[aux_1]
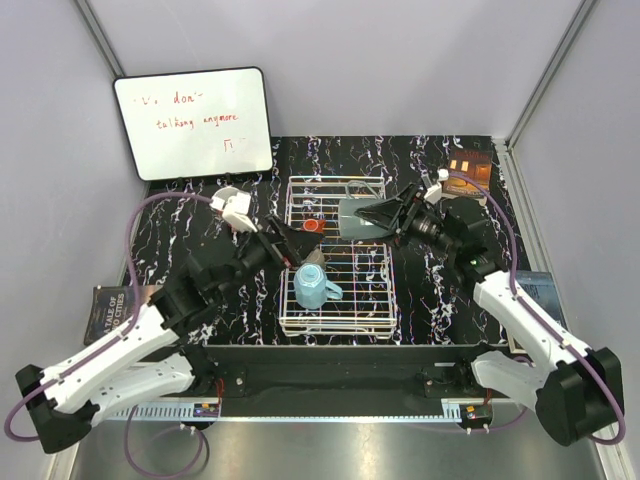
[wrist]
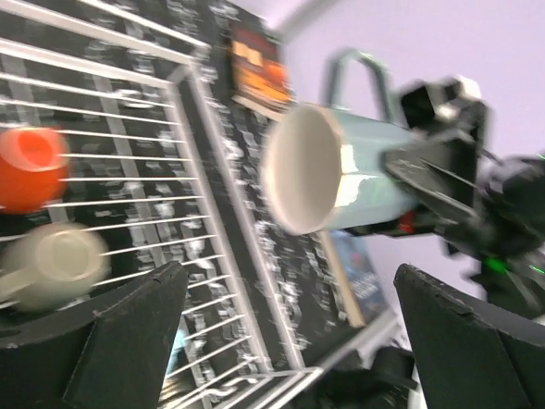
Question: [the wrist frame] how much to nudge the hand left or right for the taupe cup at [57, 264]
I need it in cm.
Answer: left by 17.5

